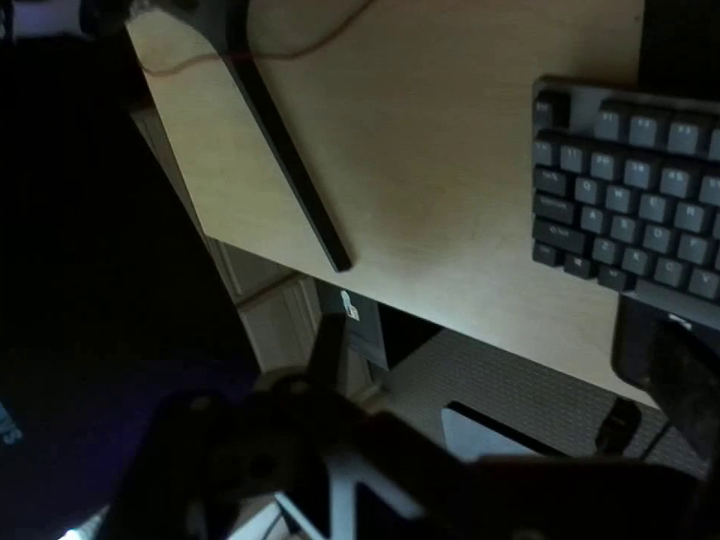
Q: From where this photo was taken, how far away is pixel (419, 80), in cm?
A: About 40.6 cm
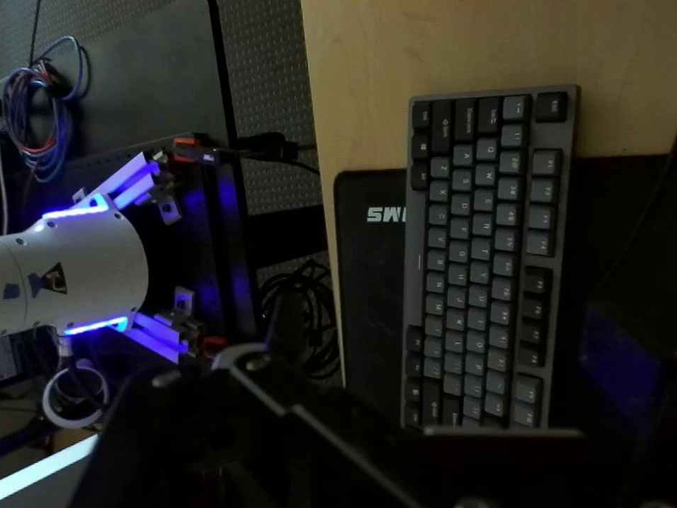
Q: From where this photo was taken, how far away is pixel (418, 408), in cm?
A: About 46.0 cm
